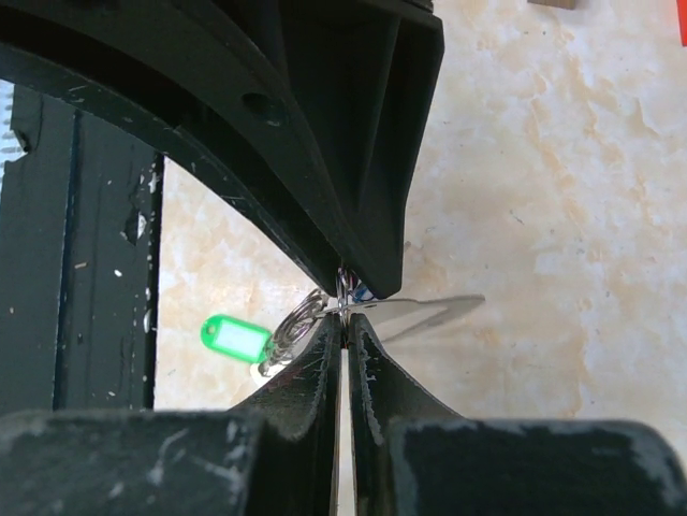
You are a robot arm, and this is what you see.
Query: depth of the spot at pixel x=457, y=124
(in cm)
Result: about 29cm
Query: Would you say the spot at pixel x=681, y=438 sits under 10cm away from the camera?
Result: no
Query: What depth would a depth sensor at the camera report for the spot at pixel x=590, y=52 (cm)?
Result: about 28cm
Query: Estimate depth: the spot at pixel x=455, y=185. (in cm)
Result: about 28cm
